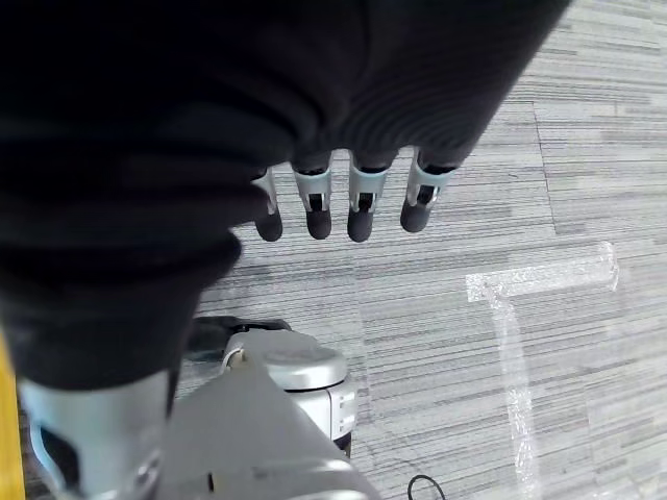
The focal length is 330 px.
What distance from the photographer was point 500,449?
27.38 inches

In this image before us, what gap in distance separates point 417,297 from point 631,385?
591 mm

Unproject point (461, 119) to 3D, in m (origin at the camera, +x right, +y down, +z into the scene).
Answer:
(0.037, -0.038, 0.085)

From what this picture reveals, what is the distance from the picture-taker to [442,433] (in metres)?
0.671

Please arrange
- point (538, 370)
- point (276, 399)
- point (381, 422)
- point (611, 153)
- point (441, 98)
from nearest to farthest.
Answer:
point (441, 98), point (276, 399), point (381, 422), point (538, 370), point (611, 153)

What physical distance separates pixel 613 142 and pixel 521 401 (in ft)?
2.244

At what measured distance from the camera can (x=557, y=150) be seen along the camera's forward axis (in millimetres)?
784

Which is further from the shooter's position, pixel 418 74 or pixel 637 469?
pixel 637 469

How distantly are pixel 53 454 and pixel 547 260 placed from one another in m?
0.900

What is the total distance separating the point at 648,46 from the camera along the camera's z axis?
879 mm

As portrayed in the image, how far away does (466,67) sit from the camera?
2.43 inches

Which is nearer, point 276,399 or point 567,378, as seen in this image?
point 276,399

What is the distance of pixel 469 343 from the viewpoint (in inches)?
27.46

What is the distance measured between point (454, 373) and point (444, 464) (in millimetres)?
181

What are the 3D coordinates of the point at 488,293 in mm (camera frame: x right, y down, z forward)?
(369, 59, 715)

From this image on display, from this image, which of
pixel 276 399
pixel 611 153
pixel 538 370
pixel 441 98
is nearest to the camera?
pixel 441 98

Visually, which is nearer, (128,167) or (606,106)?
(128,167)

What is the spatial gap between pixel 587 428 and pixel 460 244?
20.36 inches

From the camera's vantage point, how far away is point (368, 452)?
0.638 meters

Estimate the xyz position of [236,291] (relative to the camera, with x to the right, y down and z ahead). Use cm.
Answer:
(-15.1, 4.7, 60.6)

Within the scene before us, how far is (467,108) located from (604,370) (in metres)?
0.974

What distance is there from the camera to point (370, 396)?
0.645m

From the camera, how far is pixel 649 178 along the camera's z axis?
0.839 m
